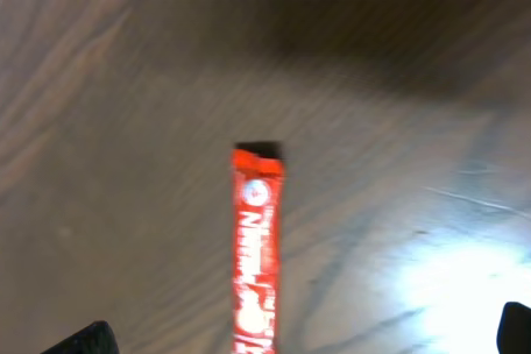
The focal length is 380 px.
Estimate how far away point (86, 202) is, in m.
0.270
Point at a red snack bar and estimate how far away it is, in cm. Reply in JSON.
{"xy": [257, 170], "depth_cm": 21.1}
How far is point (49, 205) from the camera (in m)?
0.283
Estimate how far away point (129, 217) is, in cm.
26.1
